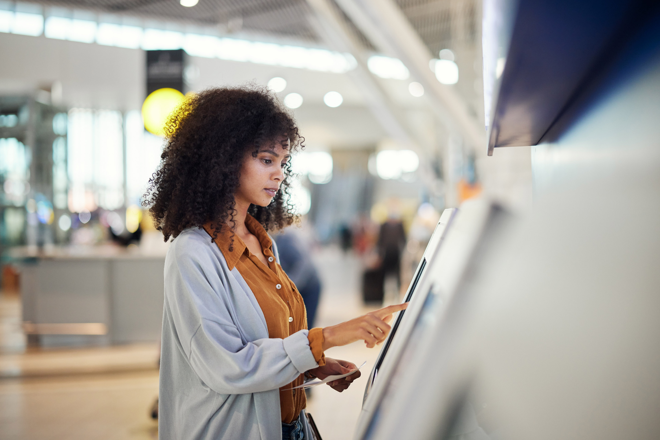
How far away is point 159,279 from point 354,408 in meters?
3.49

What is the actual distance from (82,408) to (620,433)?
4329 millimetres

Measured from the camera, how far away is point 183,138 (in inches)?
54.9

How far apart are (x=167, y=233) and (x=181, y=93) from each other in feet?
15.4

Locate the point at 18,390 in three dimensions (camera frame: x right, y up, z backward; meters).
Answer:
(-2.76, -1.51, -4.49)

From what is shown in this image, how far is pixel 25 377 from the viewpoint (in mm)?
4875

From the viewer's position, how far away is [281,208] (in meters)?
1.82

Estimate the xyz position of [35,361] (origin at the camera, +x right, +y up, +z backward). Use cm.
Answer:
(-318, -153, -549)

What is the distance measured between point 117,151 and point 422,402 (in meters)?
15.3

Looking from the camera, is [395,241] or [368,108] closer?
[395,241]

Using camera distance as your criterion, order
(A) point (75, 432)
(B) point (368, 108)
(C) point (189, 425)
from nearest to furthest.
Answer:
(C) point (189, 425), (A) point (75, 432), (B) point (368, 108)

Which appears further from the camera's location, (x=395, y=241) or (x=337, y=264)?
(x=337, y=264)

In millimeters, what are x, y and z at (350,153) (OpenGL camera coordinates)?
(781, 2496, -18984)

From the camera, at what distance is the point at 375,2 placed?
20.1 feet

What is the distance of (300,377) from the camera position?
56.4 inches

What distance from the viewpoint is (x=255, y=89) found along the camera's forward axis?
1.58 m

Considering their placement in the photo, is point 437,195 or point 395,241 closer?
point 395,241

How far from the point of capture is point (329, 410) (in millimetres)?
4012

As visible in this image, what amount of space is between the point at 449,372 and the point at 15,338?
25.0 feet

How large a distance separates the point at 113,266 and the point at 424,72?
502 centimetres

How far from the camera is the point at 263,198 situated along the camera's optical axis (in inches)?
55.0

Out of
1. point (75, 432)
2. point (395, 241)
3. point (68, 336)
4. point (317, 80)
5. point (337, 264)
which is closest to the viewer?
point (75, 432)

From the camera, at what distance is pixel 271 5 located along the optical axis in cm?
1208
